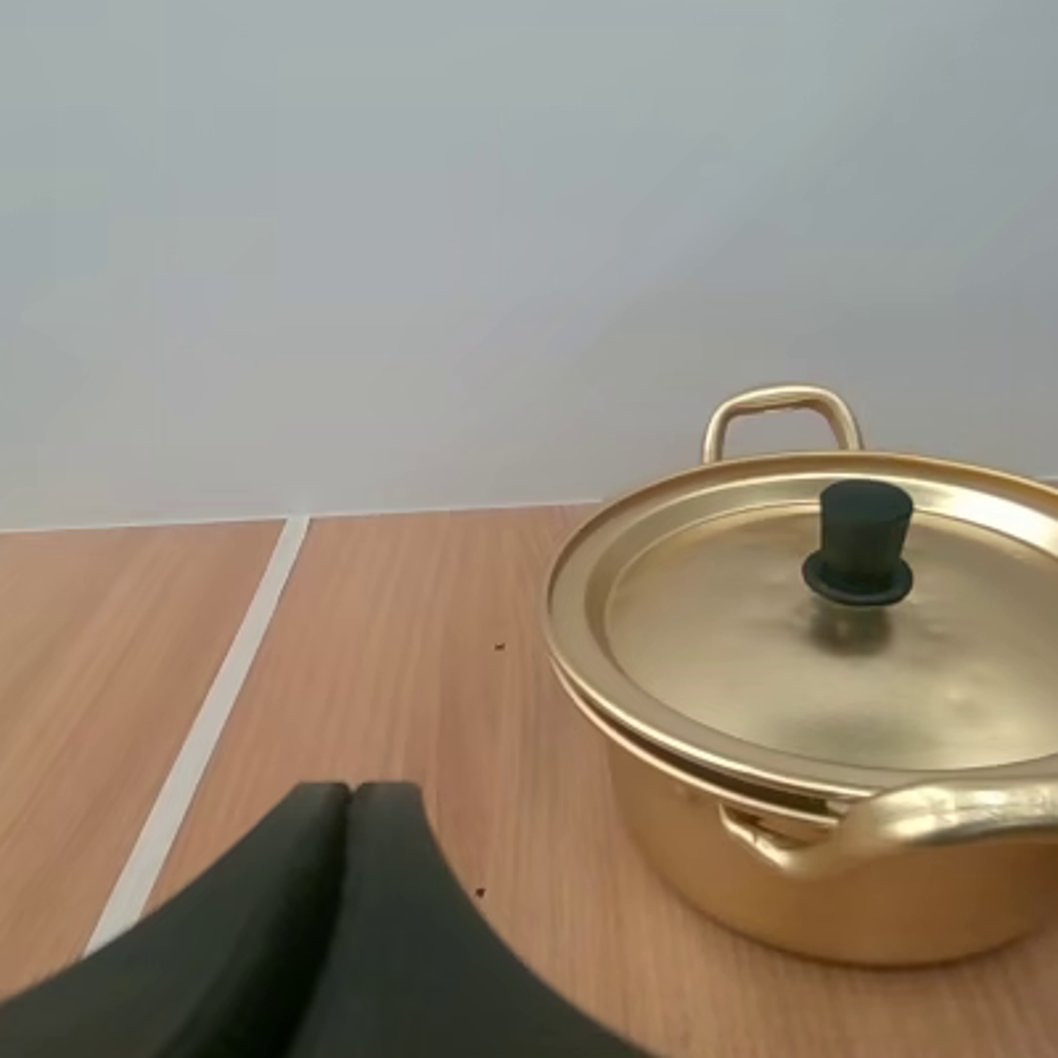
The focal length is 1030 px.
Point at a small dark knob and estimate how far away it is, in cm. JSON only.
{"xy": [860, 569], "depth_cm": 26.3}
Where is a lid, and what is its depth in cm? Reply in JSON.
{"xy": [937, 617], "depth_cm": 25.9}
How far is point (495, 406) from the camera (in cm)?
47.2
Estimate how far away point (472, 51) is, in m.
0.396
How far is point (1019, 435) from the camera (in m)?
0.457
